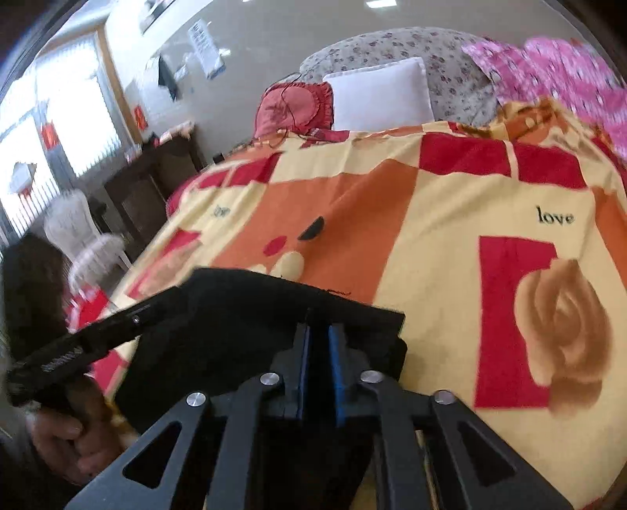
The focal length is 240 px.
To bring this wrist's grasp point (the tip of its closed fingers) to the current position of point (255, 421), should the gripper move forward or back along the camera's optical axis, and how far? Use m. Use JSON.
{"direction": "back", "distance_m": 0.073}

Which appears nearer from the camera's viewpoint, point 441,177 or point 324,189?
point 441,177

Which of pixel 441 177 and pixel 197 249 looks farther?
pixel 197 249

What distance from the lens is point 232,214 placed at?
33.9 centimetres

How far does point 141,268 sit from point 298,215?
11.89 inches

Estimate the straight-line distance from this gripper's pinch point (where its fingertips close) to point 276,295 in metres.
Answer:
0.03

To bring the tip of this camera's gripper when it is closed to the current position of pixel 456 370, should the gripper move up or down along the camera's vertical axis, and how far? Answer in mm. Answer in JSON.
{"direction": "down", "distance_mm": 21}

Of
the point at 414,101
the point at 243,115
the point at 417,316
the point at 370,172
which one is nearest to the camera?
the point at 417,316

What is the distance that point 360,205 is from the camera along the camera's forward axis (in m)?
0.24

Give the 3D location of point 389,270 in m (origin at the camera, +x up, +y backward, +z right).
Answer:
(-0.001, -0.186, 0.057)

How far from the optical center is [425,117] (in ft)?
1.96

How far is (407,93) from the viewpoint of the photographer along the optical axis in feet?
1.92

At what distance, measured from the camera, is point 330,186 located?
0.924ft

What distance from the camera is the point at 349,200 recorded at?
239 millimetres

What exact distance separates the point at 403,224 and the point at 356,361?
169 mm

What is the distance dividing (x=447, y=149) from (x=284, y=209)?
0.22m

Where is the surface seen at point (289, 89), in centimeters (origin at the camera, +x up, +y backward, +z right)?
(72.5, -77.0, -11.2)

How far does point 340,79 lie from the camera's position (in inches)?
26.92

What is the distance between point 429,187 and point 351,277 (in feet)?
0.47

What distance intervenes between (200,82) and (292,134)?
4.047 feet

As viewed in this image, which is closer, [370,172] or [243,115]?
[370,172]

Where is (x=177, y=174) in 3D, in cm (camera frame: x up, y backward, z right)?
(85.1, -178.0, -126.0)

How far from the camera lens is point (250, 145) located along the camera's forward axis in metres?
0.86

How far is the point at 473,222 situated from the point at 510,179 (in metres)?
0.09

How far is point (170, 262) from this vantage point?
322 mm

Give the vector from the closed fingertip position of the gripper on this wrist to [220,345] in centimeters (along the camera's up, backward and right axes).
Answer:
(-0.9, -0.2, -6.0)

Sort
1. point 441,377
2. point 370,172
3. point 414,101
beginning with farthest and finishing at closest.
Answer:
point 414,101, point 370,172, point 441,377
